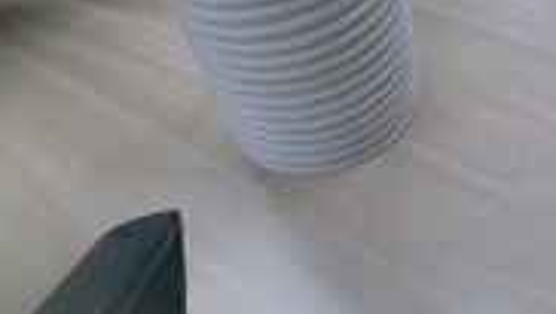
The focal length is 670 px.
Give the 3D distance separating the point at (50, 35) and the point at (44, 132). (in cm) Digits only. 7.3
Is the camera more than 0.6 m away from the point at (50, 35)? No
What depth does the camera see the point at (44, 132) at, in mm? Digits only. 289
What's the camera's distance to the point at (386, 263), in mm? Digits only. 197
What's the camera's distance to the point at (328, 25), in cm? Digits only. 18.7
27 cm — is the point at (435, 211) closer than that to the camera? Yes
